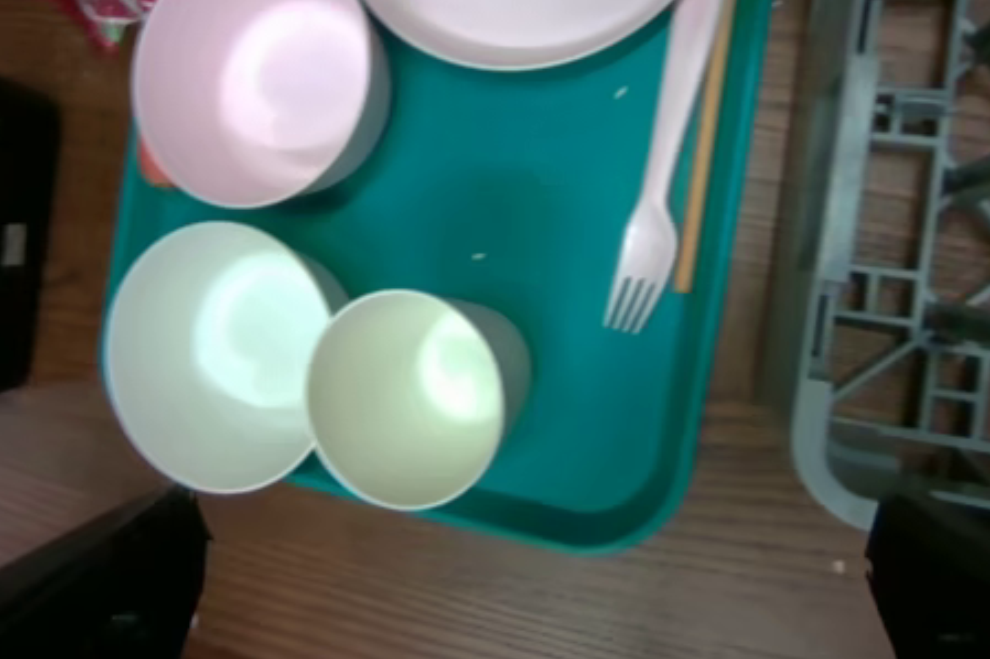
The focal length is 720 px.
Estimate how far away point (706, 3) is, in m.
0.30
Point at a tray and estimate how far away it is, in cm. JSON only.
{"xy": [481, 210], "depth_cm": 33.4}
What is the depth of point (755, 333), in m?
0.31
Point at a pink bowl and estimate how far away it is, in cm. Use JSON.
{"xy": [261, 78], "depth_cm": 35.9}
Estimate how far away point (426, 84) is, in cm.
34.1
